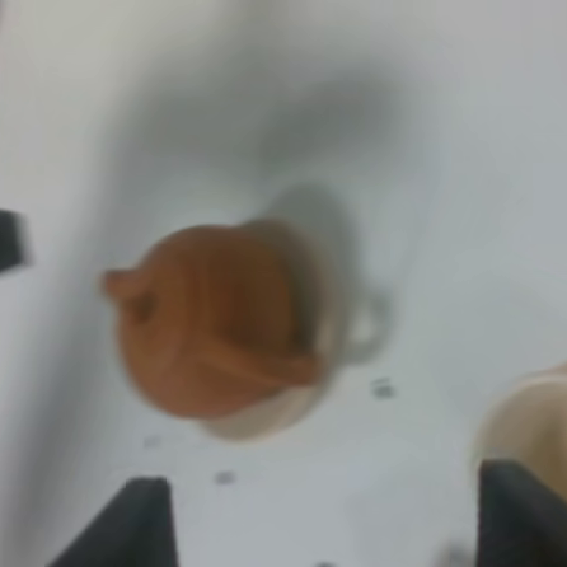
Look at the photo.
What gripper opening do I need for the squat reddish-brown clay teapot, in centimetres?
Looks like 7.9 centimetres.
